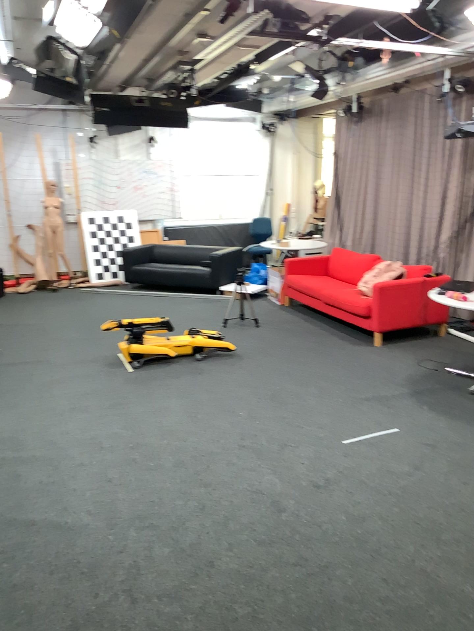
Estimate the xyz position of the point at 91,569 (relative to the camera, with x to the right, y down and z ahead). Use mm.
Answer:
(-624, 1127, 2264)

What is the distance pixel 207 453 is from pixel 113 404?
3.47ft

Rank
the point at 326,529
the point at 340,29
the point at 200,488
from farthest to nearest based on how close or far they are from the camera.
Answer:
the point at 340,29
the point at 200,488
the point at 326,529

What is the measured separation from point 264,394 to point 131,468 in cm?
138

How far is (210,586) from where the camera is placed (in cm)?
216

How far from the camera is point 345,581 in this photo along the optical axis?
218cm

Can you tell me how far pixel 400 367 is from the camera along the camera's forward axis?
4672 mm

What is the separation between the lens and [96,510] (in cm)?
267

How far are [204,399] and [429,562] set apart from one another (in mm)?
2098

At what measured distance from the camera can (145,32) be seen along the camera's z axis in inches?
175

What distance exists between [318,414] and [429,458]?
857 millimetres

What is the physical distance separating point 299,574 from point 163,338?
3018 millimetres

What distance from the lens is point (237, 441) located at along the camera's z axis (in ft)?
11.1

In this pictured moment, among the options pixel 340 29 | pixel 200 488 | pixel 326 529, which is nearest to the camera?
pixel 326 529

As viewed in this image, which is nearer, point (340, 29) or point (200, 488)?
point (200, 488)

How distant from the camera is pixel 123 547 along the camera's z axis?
2.40 meters

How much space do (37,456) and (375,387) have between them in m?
2.58

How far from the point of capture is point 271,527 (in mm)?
2520

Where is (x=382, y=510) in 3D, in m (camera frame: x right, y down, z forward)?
(0.74, 1.02, 2.65)

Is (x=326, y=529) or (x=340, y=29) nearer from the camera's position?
(x=326, y=529)

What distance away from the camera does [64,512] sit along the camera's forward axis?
265 cm

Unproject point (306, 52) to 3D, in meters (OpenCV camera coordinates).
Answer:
(0.64, -2.36, 4.82)
